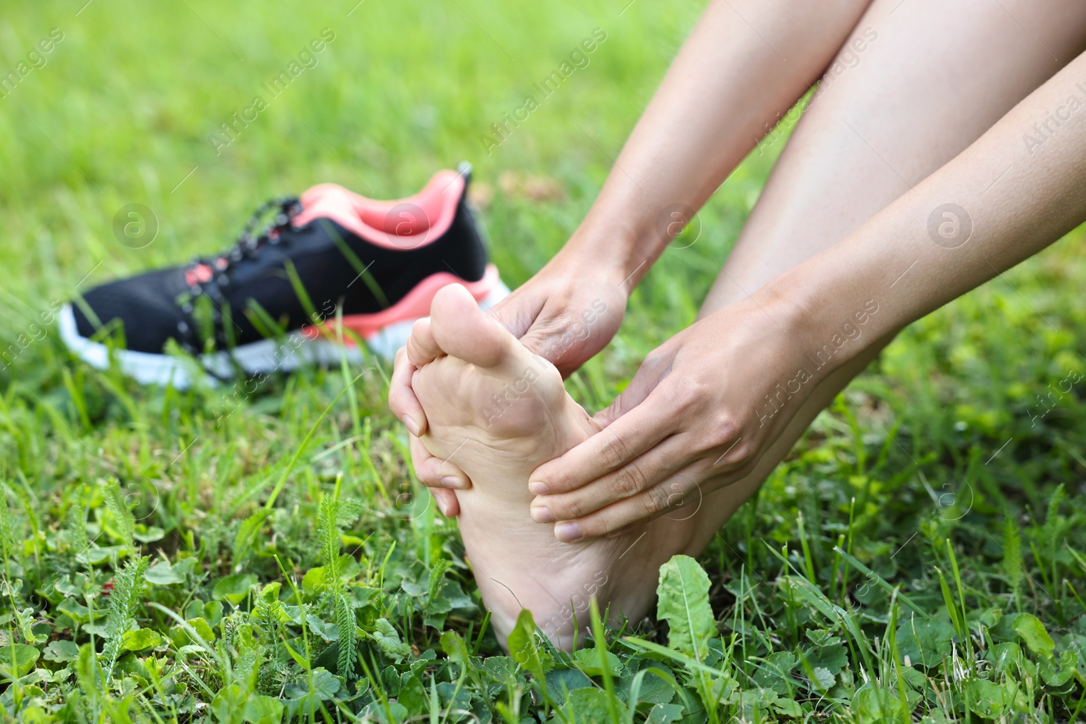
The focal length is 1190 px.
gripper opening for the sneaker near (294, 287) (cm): 9.9
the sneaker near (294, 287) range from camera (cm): 70.1
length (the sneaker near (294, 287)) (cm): 25.2
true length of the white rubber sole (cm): 25.8
